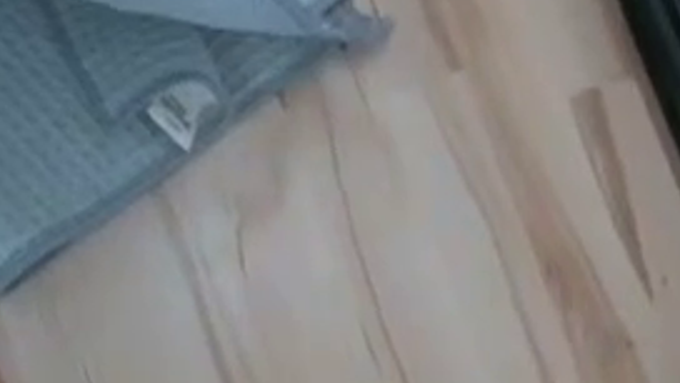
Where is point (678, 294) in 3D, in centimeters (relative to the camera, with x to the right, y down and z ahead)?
(16.1, 4.9, 38.1)

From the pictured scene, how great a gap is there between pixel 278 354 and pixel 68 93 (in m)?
0.133

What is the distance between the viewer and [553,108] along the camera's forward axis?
38.9cm

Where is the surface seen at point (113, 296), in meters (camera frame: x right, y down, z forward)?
(-0.088, 0.041, 0.314)

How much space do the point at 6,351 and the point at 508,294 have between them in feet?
0.683

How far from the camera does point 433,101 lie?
37.3 centimetres

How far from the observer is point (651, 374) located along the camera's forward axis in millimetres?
366

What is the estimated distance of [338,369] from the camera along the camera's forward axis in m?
0.329

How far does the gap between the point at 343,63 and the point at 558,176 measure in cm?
11.2

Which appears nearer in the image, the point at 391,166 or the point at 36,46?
the point at 36,46

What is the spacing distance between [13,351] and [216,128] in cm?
11.9

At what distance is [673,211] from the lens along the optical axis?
1.286ft

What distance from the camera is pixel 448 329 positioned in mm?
346

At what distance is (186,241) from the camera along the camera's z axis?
0.327m

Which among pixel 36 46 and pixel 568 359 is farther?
pixel 568 359

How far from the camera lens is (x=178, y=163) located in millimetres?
335

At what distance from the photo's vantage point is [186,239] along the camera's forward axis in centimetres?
32.8

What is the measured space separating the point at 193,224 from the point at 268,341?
5.6 cm

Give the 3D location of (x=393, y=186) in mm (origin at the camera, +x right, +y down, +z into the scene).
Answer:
(23, -1, 357)

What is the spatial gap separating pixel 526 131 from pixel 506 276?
7.0 centimetres

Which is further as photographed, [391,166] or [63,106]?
[391,166]
